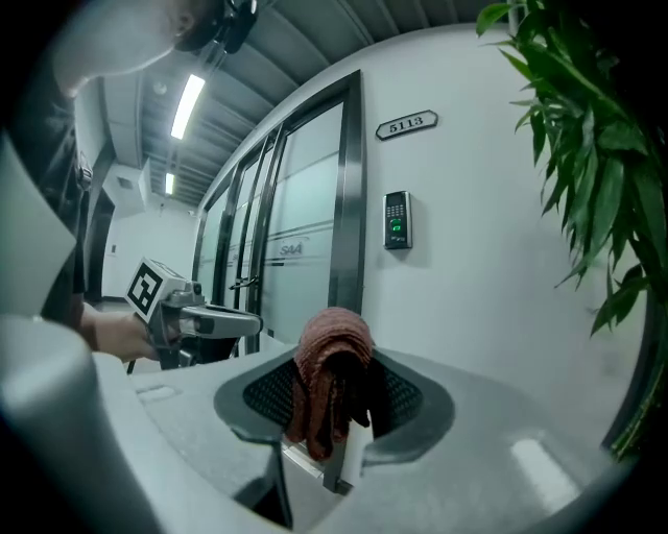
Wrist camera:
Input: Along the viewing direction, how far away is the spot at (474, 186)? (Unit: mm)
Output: Close to 348 millimetres.
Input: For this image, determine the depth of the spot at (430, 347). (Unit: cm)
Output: It's roughly 37.3 centimetres from the lens.
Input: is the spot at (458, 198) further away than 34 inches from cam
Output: No
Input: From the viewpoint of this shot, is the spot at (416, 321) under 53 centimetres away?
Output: Yes
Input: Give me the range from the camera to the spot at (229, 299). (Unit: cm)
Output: About 134.8 centimetres.
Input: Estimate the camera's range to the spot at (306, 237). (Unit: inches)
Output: Maybe 32.2 inches.
